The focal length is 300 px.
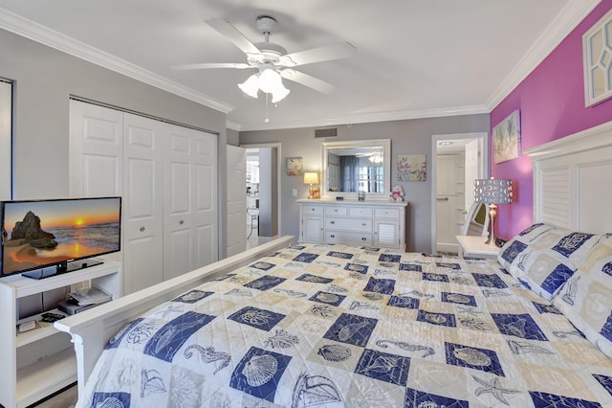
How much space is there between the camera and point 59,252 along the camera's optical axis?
1.95 meters

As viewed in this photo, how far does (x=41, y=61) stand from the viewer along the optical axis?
2.15 metres

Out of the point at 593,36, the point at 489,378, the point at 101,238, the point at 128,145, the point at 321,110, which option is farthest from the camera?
the point at 321,110

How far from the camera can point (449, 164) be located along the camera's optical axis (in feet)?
19.5

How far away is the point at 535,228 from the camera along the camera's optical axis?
6.51 ft

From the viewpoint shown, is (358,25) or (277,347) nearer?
(277,347)

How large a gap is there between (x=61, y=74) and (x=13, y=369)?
1997 mm

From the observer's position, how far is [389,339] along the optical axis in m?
1.10

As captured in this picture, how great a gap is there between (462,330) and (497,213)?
3057 millimetres

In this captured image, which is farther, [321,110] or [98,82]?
[321,110]

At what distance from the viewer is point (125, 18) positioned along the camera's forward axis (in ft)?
6.44

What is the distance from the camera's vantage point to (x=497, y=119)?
3.60 metres

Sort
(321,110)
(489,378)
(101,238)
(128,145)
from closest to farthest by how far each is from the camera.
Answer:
(489,378)
(101,238)
(128,145)
(321,110)

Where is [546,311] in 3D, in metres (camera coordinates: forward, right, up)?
(1.30, 1.04, -0.47)

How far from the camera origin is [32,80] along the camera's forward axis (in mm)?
2094

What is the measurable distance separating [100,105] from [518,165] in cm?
385

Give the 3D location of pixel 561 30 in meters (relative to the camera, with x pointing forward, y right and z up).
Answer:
(1.95, 1.66, 1.13)

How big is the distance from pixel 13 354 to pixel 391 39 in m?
3.04

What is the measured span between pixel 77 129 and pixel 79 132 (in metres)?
0.03

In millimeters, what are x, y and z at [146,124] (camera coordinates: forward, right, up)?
(2998, -1587, 796)

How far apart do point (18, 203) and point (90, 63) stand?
1353mm

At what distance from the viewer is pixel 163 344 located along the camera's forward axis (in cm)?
110

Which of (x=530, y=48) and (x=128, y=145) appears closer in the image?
(x=530, y=48)
